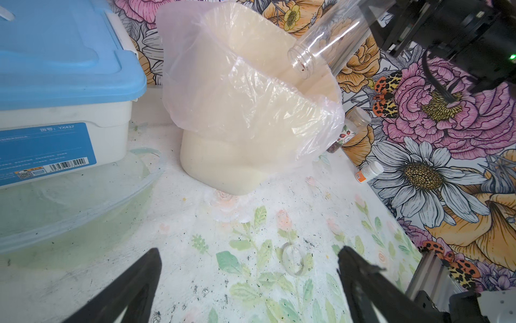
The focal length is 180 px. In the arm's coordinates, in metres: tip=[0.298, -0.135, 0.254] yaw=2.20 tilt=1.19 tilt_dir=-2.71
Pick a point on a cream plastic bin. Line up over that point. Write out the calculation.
Cream plastic bin: pixel (223, 162)
Going straight down, the gripper lands at: (180, 293)
Offset right in the image ≈ 0.018 m
Offset up in the image ≈ 0.169 m
Image right, in the arm's axes = (cos(yaw), sin(yaw)) = (cos(2.20), sin(2.20)) = (-0.589, 0.808)
Image up, in the arm's axes = (-sin(yaw), cos(yaw)) = (-0.808, -0.589)
Move = offset right × image right + offset up × image up = 0.018 × (-0.589, 0.808) + 0.169 × (-0.808, -0.589) = (-0.147, -0.085) m
Target = tip + move = (0.298, -0.135) + (-0.147, -0.085) = (0.151, -0.220) m
Distance to move = √((-0.147)² + (-0.085)²) = 0.170 m
Lined up before the move (within 0.02 m)? 0.170 ≥ 0.02, so no
